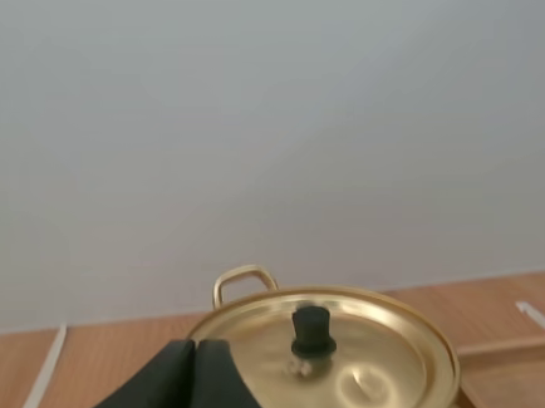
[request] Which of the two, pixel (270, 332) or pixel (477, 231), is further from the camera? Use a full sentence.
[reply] Of pixel (270, 332) and pixel (477, 231), the more distant from the viewpoint is pixel (477, 231).
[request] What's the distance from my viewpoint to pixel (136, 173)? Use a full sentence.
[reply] Along the camera's viewing axis, pixel (136, 173) is 447 mm out.
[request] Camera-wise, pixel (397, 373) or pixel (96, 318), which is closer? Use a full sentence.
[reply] Between pixel (397, 373) and pixel (96, 318), the one closer to the camera is pixel (397, 373).
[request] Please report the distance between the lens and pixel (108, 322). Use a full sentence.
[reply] The camera is separated from pixel (108, 322) by 489 mm.
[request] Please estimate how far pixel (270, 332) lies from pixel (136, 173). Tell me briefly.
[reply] Straight-line distance, pixel (270, 332) to pixel (136, 173): 209 mm.
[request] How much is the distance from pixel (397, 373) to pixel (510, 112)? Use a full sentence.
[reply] Measured point to point, pixel (397, 373) and pixel (510, 112) are 315 mm apart.
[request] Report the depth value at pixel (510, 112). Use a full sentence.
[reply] Along the camera's viewing axis, pixel (510, 112) is 480 mm out.
